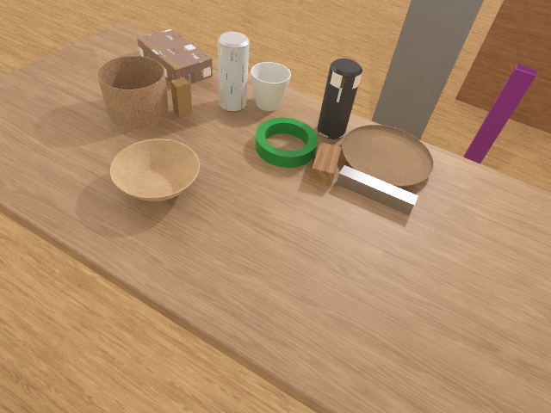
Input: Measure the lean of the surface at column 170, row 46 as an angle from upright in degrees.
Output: 90
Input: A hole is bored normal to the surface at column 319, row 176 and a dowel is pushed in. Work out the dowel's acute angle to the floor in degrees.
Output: 0
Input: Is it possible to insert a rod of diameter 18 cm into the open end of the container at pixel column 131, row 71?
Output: no
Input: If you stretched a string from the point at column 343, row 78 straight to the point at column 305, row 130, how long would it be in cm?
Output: 11
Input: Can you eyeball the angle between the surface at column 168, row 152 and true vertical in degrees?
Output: 37
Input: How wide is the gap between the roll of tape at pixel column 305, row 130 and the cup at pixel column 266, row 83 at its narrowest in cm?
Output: 5
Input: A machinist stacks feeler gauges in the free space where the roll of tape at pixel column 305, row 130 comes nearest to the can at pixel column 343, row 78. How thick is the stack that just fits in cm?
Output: 2
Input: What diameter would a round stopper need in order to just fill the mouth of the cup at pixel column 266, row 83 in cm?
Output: 7
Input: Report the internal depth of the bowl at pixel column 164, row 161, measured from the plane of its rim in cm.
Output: 4
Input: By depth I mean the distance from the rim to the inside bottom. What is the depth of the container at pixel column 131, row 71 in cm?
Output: 7
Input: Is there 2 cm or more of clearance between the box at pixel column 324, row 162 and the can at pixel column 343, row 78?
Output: yes
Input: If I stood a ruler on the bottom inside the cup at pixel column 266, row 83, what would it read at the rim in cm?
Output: 7
